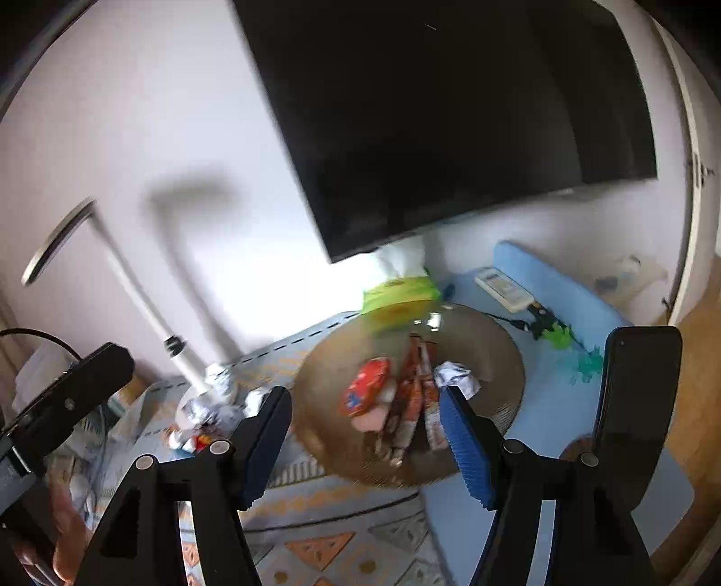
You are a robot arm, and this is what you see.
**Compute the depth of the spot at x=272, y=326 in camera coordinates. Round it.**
The spot at x=272, y=326 sits about 21 in away.

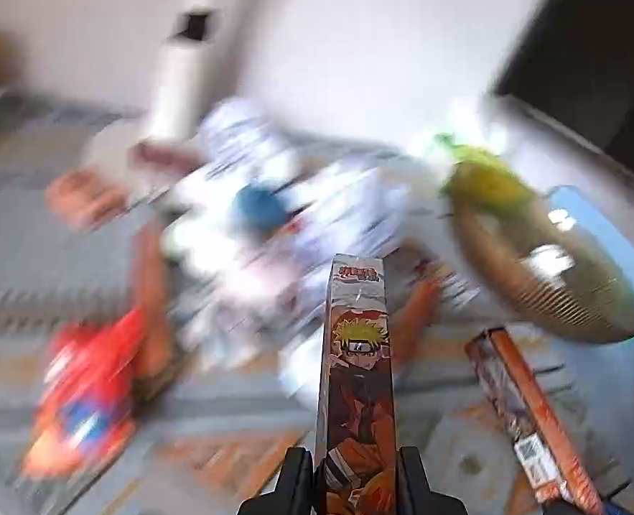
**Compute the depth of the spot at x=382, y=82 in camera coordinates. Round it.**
The spot at x=382, y=82 sits about 21 in away.

